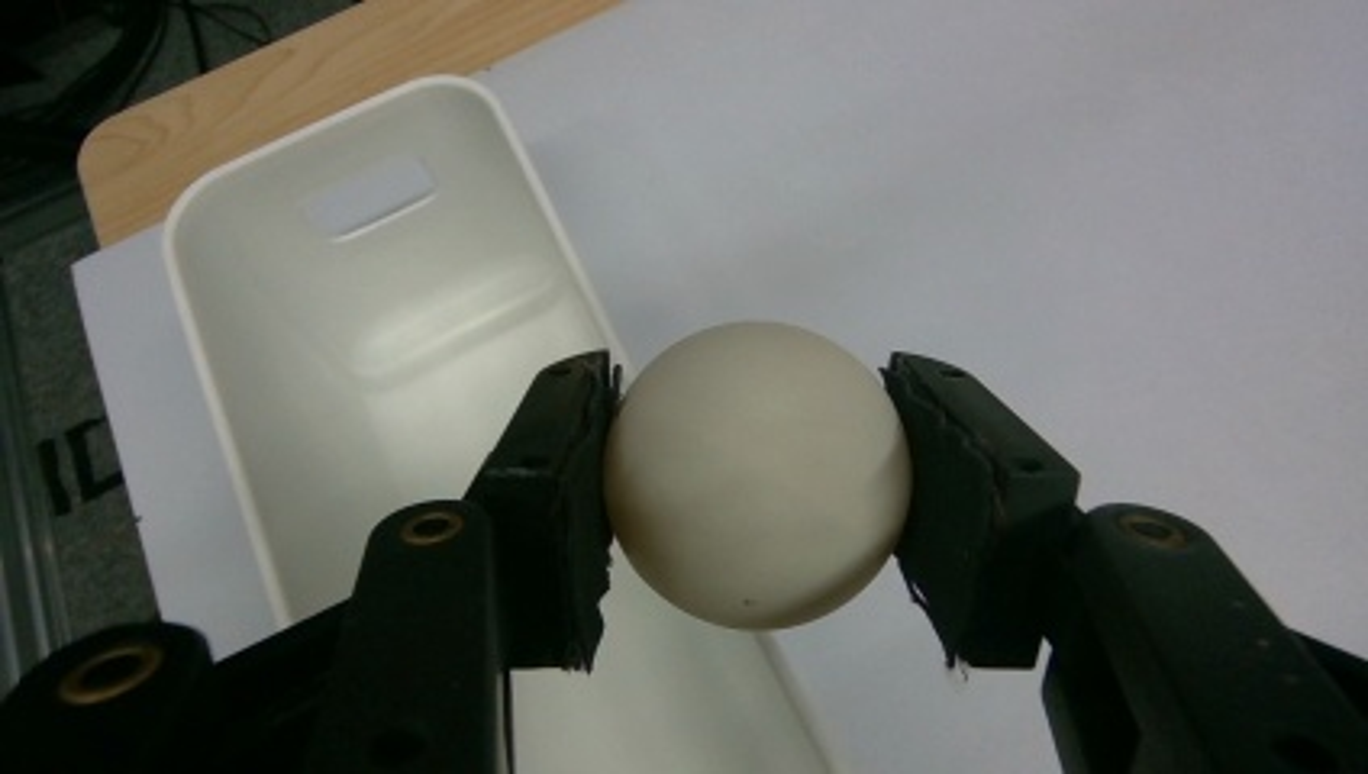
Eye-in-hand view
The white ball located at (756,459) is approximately 3.9 cm in width.
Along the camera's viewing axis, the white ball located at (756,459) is 8.3 cm out.
